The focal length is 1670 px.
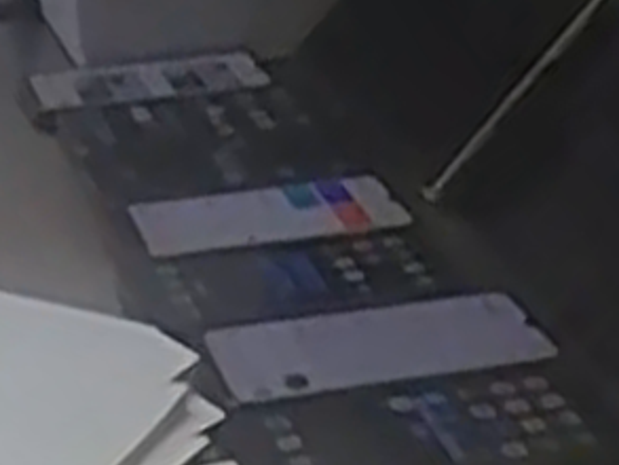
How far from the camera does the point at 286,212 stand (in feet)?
3.195

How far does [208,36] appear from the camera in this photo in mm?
1225

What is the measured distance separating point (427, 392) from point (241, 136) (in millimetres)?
354

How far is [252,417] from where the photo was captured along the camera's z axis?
76.1 centimetres

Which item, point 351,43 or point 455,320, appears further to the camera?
point 351,43

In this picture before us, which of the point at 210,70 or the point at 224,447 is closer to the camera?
the point at 224,447

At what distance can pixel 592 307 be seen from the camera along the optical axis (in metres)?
1.198

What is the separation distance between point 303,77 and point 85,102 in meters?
0.163

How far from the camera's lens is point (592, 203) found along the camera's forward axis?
1242 mm

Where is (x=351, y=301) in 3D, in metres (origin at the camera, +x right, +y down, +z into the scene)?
(0.022, 0.035, 0.870)

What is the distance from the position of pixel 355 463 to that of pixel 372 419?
1.37 inches

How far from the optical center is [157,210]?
959 millimetres

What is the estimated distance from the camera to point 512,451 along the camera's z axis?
2.448 ft

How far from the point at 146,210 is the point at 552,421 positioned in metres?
0.295

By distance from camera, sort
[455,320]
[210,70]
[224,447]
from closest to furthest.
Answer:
1. [224,447]
2. [455,320]
3. [210,70]

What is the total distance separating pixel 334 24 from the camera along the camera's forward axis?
121.0cm

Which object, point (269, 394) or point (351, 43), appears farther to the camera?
point (351, 43)

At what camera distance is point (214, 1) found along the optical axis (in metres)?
1.215

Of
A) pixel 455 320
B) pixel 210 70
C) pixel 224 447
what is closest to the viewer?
pixel 224 447

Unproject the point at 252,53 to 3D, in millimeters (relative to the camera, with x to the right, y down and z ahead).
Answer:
(-42, -131, 1226)

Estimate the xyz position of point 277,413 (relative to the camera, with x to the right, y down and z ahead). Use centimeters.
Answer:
(-1.5, 8.2, 76.4)

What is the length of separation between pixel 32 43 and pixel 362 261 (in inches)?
22.90

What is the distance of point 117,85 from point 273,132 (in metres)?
0.120
